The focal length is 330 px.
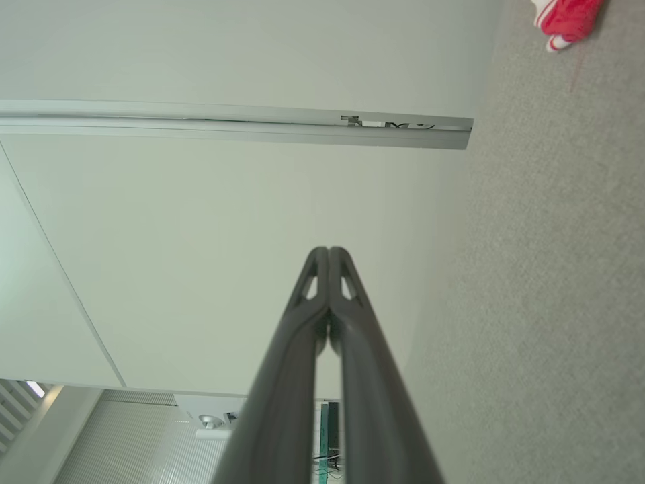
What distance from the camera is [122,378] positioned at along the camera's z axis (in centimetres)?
122.4

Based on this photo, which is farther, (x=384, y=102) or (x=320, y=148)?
(x=320, y=148)

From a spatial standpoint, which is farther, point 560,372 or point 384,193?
point 384,193

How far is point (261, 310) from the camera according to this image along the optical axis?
3.188 ft

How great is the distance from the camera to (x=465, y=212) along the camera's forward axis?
350mm

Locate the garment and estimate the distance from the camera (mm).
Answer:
(566, 21), 176 mm

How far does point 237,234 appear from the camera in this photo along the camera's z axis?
81.9cm

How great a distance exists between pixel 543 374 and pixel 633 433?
2.49 inches

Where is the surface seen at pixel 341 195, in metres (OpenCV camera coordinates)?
(0.043, -0.107, 0.739)

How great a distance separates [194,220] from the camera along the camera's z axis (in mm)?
800

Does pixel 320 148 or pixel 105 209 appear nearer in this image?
pixel 320 148

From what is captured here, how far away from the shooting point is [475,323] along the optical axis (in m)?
0.308

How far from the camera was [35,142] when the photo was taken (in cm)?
70.5

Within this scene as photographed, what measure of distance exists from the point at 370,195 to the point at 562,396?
22.92 inches

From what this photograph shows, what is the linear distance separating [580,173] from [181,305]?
1003 millimetres

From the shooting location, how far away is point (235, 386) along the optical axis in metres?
1.217

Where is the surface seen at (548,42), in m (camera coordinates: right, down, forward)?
(0.146, -0.130, 0.201)

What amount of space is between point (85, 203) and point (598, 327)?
0.955 meters
